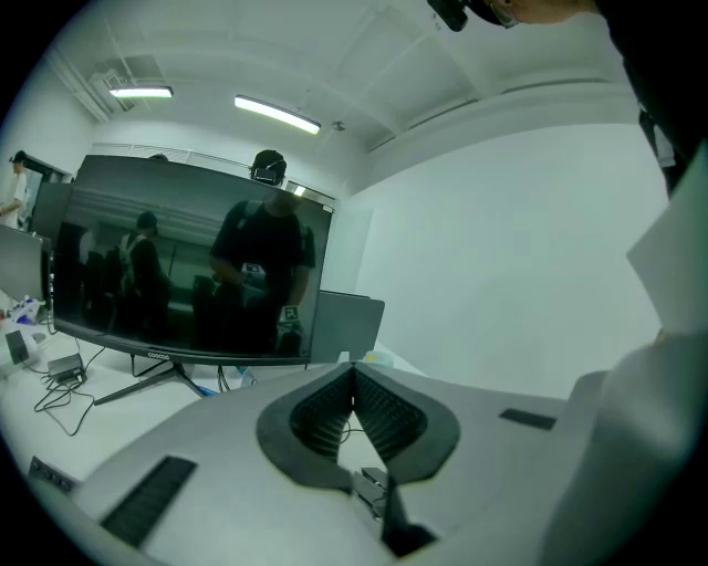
**I want to know how far the point at (218, 219) is from the camera.
a. 477 millimeters b. 958 millimeters c. 237 millimeters d. 1926 millimeters**
c

**Between the point at (461, 312) and the point at (304, 264), which is at greater depth?
a. the point at (304, 264) b. the point at (461, 312)**
b

**Which one is less deep in the scene, the point at (472, 187) or the point at (311, 364)?
a. the point at (472, 187) b. the point at (311, 364)**
b

**Depth estimate for the point at (435, 177), please.
a. 866 millimeters b. 1425 millimeters**
b

**1500 millimeters — is the point at (489, 384) closer than that to the camera?
a. Yes b. No**
a

**Find the distance between the point at (304, 264) and the point at (489, 384).
a. 703 millimeters b. 1327 millimeters**
b

**Please determine how far apart the point at (461, 312) and the point at (435, 177) are.
a. 6205 millimeters b. 2865 millimeters c. 1323 millimeters**
c

